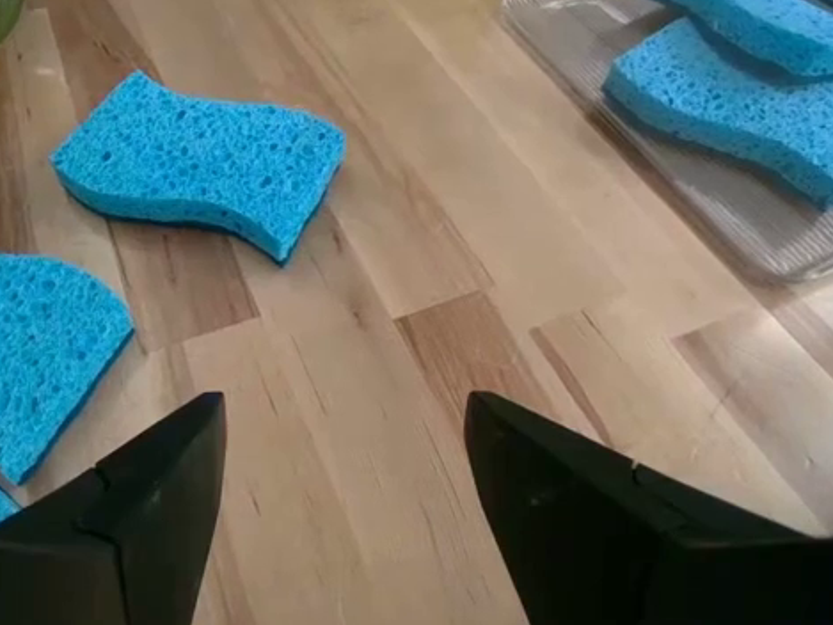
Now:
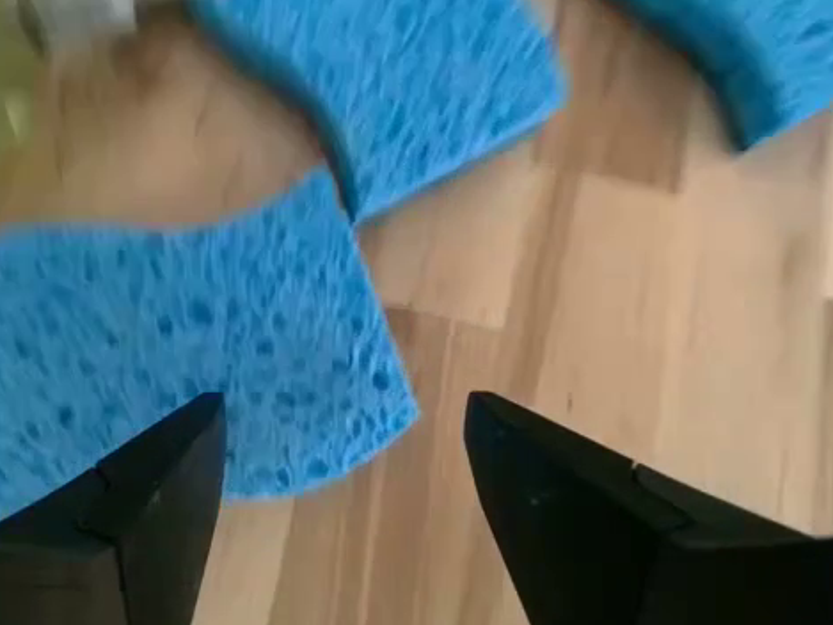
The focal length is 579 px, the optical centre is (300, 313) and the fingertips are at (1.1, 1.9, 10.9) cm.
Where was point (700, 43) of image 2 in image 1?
[211, 223]
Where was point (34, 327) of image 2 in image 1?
out of view
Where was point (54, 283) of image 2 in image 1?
out of view
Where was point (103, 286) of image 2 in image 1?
out of view
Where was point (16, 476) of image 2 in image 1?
out of view
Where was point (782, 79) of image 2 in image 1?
[259, 219]
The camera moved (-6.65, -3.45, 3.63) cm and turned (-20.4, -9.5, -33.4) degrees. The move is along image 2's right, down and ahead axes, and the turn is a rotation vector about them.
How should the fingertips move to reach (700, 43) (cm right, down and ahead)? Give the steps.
Match in image 1: (211, 223)
Lens distortion: small
With the camera's turn undone = (211, 223) rotated by (20.4, 9.5, 33.4) degrees = (435, -10)
Disparity in x = 435 - 700 = -265 px
Pixels from centre = 435 - 300 = 135 px
Depth = (focal length × move right - pixels from centre × move ahead) / disparity = (579 × (-6.65) - 135 × 3.63) / (-265) = (-3850.35 - 490.05) / (-265) = -4340.4 / (-265) = 16.4 cm
Right of the camera ≈ 11.5 cm
Down from the camera ≈ -7.8 cm
Offset = (right, down, depth) - fingertips = (11.5, -7.8, 16.4) - (1.1, 1.9, 10.9) = (10.4, -9.7, 5.5) cm
Between the fingers? no
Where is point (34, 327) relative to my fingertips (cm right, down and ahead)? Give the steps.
Match in image 1: out of view, so can't triangulate
Depth by eye ≈ 12.3 cm
Right of the camera = (x - centre x) × depth / focal length = (34 - 300) × 12.3 / 579 = -5.7 cm
Down from the camera = (y - centre y) × depth / focal length = (327 - 313) × 12.3 / 579 = 0.3 cm
Offset = (right, down, depth) - fingertips = (-5.7, 0.3, 12.3) - (1.1, 1.9, 10.9) = (-6.8, -1.6, 1.4) cm
Between the fingers? no
